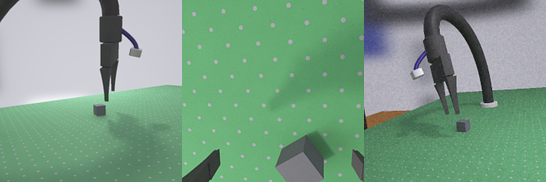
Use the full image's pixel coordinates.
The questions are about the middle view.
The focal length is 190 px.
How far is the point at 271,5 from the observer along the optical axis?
18.3 centimetres

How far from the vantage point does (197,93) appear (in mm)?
228

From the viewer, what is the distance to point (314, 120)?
0.662 ft

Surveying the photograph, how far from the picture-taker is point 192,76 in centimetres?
22.4

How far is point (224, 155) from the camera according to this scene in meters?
0.243

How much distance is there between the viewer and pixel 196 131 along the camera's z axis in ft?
0.798

